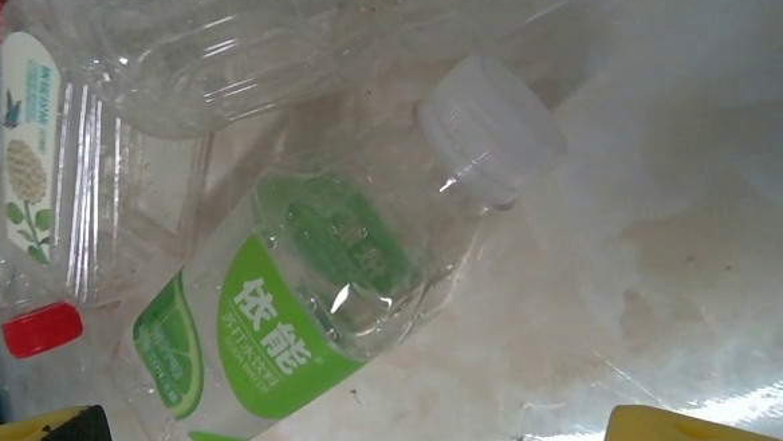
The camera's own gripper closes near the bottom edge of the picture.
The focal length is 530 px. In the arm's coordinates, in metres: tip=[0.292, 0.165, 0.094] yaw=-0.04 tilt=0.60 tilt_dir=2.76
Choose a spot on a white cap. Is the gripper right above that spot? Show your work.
White cap: pixel (492, 133)
Going straight down, the gripper lands at: (502, 290)
Offset right in the picture ≈ 0.008 m
Offset up in the picture ≈ 0.050 m
Picture right, in the arm's axes = (cos(yaw), sin(yaw)) = (cos(-0.04), sin(-0.04)) = (0.999, -0.040)
Picture up, in the arm's axes = (-sin(yaw), cos(yaw)) = (0.040, 0.999)
Move = offset right × picture right + offset up × picture up = 0.008 × (0.999, -0.040) + 0.050 × (0.040, 0.999) = (0.010, 0.050) m
Target = tip + move = (0.292, 0.165) + (0.010, 0.050) = (0.302, 0.215) m
Length of the move = √(0.010² + 0.050²) = 0.051 m
Lined up (within 0.02 m)? 0.051 ≥ 0.02, so no
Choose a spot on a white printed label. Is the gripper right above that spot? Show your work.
White printed label: pixel (30, 74)
Going straight down, the gripper lands at: (502, 290)
Offset right in the picture ≈ -0.131 m
Offset up in the picture ≈ 0.066 m
Picture right, in the arm's axes = (cos(yaw), sin(yaw)) = (cos(-0.04), sin(-0.04)) = (0.999, -0.040)
Picture up, in the arm's axes = (-sin(yaw), cos(yaw)) = (0.040, 0.999)
Move = offset right × picture right + offset up × picture up = -0.131 × (0.999, -0.040) + 0.066 × (0.040, 0.999) = (-0.128, 0.071) m
Target = tip + move = (0.292, 0.165) + (-0.128, 0.071) = (0.164, 0.236) m
Length of the move = √((-0.128)² + 0.071²) = 0.146 m
Lined up (within 0.02 m)? 0.146 ≥ 0.02, so no
